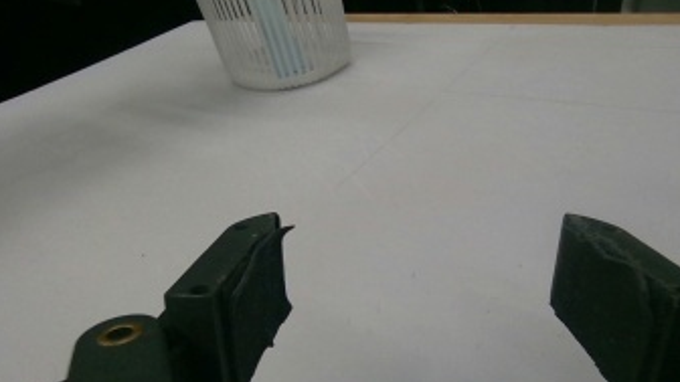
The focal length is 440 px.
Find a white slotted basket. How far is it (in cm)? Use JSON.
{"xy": [278, 31], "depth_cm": 34.9}
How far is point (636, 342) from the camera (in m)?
0.076
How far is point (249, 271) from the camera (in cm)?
7.7
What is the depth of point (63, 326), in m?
0.205
